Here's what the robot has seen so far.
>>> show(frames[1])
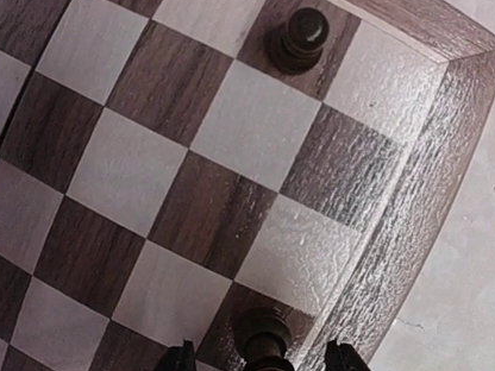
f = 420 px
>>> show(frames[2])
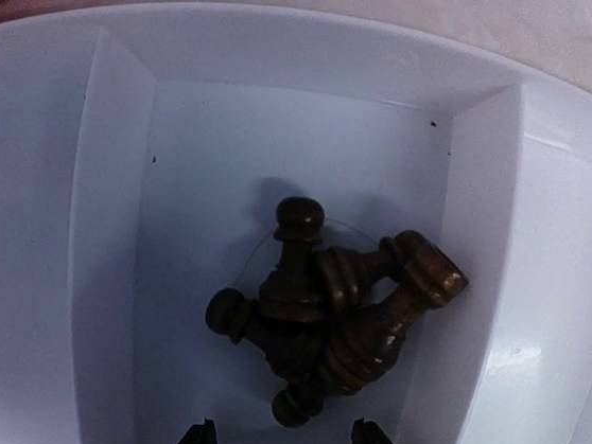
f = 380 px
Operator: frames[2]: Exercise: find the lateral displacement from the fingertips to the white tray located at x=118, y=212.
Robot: Looks like 39 mm left.
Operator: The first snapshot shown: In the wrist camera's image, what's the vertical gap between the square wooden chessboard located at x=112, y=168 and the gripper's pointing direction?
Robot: Around 29 mm up, I think.
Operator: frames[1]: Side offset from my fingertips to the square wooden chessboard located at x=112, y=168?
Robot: It's 45 mm left.
